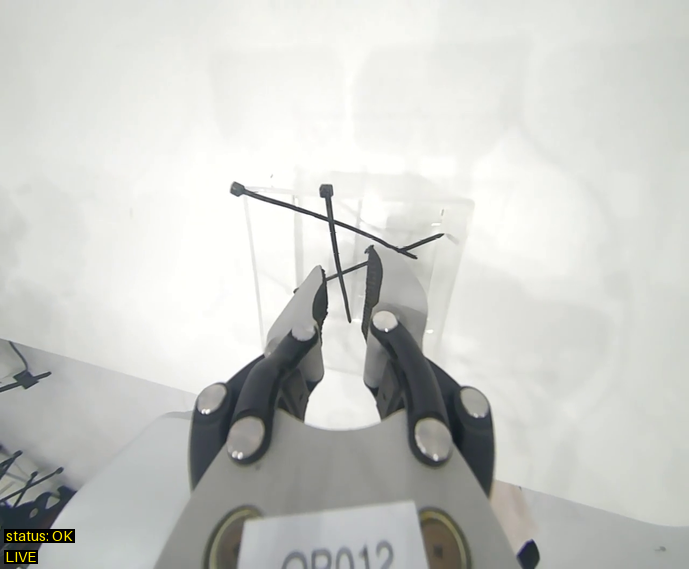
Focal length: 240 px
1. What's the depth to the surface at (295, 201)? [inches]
6
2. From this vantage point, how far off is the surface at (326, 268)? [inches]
6
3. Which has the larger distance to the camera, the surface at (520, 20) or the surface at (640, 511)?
surface at (640, 511)
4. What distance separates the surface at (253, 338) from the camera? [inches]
8
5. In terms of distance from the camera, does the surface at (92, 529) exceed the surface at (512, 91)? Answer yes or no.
yes
